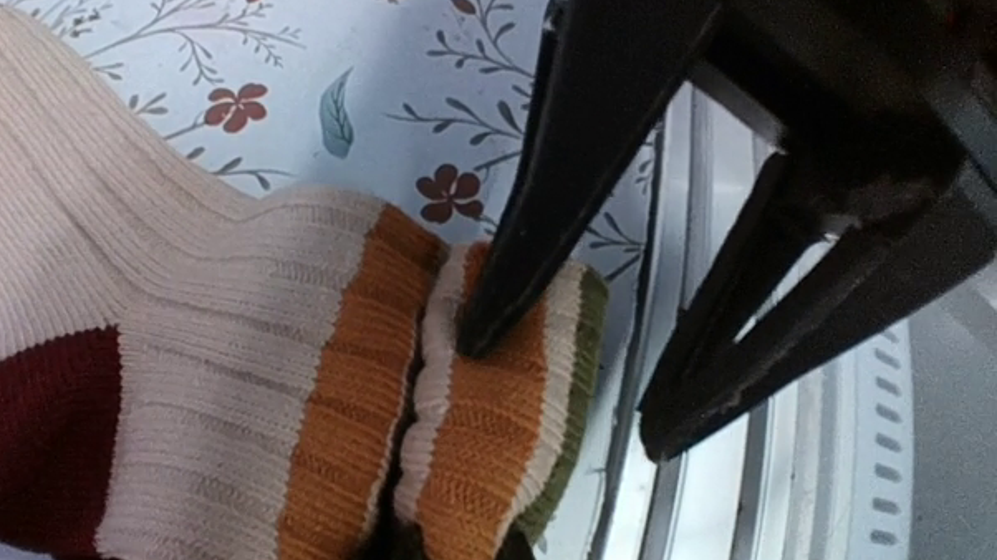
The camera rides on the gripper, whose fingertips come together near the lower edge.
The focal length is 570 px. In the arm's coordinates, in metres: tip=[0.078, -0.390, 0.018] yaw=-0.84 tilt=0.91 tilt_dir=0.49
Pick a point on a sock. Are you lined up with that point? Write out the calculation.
Sock: pixel (491, 446)
Where the gripper would land if it went straight down: (463, 555)
Gap right in the picture ~ 0.000 m
Gap up in the picture ~ 0.020 m
Picture right, in the arm's axes = (cos(yaw), sin(yaw)) = (cos(-0.84), sin(-0.84)) = (0.667, -0.745)
Picture up, in the arm's axes = (-sin(yaw), cos(yaw)) = (0.745, 0.667)
Move = gap right * picture right + gap up * picture up = 0.000 * (0.667, -0.745) + 0.020 * (0.745, 0.667) = (0.015, 0.013) m
New position = tip + move = (0.078, -0.390) + (0.015, 0.013) = (0.093, -0.377) m
Distance to move = sqrt(0.015**2 + 0.013**2) = 0.01985 m
Lined up (within 0.02 m)? 0.01985 < 0.02, so yes
